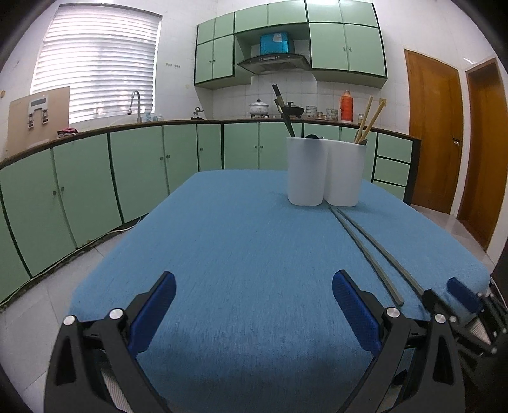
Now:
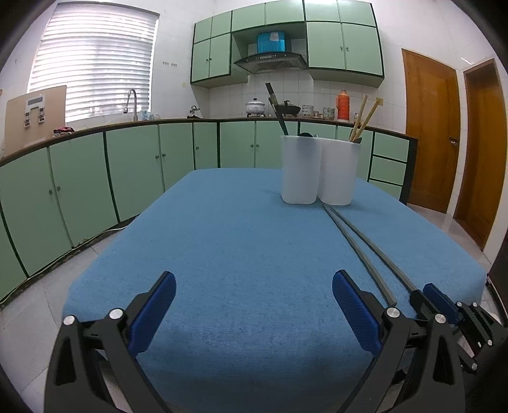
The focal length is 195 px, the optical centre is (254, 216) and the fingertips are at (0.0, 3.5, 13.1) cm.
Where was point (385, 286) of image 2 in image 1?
[393, 287]
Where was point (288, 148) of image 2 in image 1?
[294, 150]
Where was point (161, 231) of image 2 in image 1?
[168, 233]
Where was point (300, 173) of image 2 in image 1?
[307, 175]
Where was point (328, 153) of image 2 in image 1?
[334, 155]
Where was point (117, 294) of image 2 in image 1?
[120, 295]
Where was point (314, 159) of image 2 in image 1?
[320, 161]
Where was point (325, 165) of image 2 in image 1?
[331, 166]
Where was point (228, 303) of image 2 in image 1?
[237, 304]
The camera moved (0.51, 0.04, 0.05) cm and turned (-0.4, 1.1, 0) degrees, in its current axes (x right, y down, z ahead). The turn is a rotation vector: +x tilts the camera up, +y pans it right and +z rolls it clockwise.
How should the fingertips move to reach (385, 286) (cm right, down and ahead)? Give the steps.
In image 1: (393, 287)
Lens distortion: too large to triangulate
Estimated depth ≈ 15.2 cm
Right of the camera ≈ 13.1 cm
Down from the camera ≈ 7.0 cm
From the fingertips = (right, down, depth) - fingertips = (13.1, 7.0, 15.2) - (0.0, 3.5, 13.1) = (13.1, 3.5, 2.1) cm
Would closing now pinch that exact spot? no
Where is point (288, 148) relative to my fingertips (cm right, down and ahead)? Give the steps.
In image 1: (294, 150)
Lens distortion: small
With the camera's turn undone = (294, 150) rotated by (0.4, -1.1, 0) degrees = (290, 149)
Shift in x = 290 - 288 = 2 px, too small to triangulate
Estimated depth ≈ 31.5 cm
Right of the camera ≈ 5.9 cm
Down from the camera ≈ -11.5 cm
From the fingertips = (right, down, depth) - fingertips = (5.9, -11.5, 31.5) - (0.0, 3.5, 13.1) = (5.9, -15.0, 18.4) cm
Would closing now pinch that exact spot? no
